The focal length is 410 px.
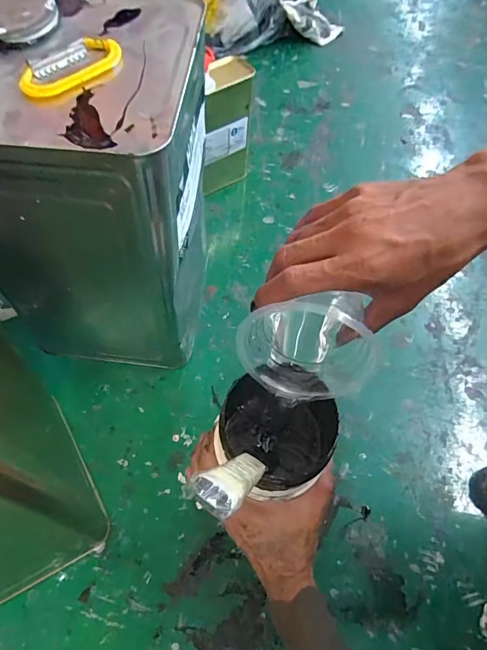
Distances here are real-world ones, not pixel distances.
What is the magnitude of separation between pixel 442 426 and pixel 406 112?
27.20 inches

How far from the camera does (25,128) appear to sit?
13.38 inches

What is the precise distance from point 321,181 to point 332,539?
638mm

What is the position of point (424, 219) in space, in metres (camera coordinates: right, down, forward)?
(0.120, -0.068, 0.305)

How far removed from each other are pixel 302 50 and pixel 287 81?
0.135m

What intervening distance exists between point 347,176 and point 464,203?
0.598 metres

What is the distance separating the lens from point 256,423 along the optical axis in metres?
0.415

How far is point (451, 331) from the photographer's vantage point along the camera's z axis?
0.675 metres

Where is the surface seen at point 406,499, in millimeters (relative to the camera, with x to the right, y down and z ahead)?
(209, 231, 533)

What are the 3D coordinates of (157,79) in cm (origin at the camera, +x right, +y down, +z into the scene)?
(-7.7, -20.7, 38.1)

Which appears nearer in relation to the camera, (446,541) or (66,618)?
(66,618)

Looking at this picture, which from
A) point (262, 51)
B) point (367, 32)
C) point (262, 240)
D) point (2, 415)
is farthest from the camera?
point (367, 32)

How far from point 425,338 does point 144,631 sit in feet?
1.841

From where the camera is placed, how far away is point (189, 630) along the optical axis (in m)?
0.424

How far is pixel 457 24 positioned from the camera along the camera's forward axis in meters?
1.207

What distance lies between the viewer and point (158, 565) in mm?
455

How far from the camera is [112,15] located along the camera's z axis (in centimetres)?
43.0

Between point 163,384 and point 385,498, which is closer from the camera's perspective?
point 385,498

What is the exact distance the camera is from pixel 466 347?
2.177 ft

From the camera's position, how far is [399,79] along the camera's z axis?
104.8 cm

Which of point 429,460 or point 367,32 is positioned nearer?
point 429,460

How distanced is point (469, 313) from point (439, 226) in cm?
45.2

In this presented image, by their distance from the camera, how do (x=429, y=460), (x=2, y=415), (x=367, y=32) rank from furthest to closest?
(x=367, y=32)
(x=429, y=460)
(x=2, y=415)
